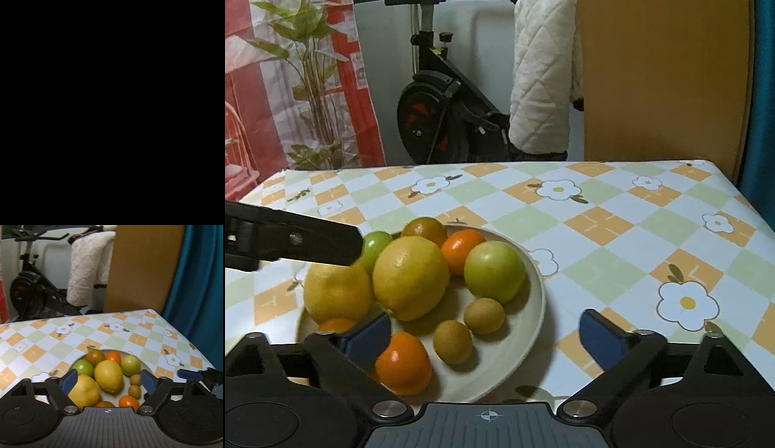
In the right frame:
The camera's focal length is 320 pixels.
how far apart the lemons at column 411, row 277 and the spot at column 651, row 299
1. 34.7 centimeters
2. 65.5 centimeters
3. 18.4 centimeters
3
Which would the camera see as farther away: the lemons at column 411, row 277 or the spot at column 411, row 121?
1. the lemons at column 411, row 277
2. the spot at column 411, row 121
2
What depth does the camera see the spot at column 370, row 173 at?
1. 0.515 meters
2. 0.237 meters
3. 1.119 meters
1
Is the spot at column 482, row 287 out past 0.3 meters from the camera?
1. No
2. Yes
1
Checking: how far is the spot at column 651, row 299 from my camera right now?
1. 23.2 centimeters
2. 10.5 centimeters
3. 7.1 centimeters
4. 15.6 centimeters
1
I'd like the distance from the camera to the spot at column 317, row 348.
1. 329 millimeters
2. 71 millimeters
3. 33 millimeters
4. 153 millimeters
2
